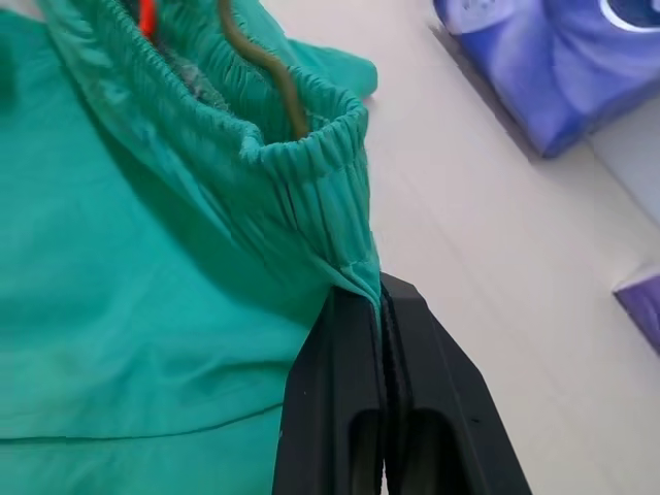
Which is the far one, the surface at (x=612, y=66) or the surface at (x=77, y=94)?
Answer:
The surface at (x=612, y=66).
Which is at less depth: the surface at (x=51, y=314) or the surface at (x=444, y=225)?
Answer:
The surface at (x=51, y=314).
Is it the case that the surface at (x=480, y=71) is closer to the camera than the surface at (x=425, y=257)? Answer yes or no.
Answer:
No.
